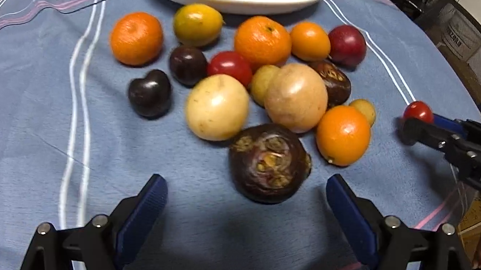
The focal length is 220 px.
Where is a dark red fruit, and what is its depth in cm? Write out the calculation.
Location: (230, 62)
Endpoints: (211, 60), (252, 72)
Size in the image = sqrt((252 - 211)^2 + (72 - 60)^2) = 43 px
True size ≈ 2.9 cm
Distance = focal length * true size / size in the image = 220 * 2.9 / 43 = 14.8 cm
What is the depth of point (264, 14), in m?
0.21
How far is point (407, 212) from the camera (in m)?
0.12
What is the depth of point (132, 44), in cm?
14.4
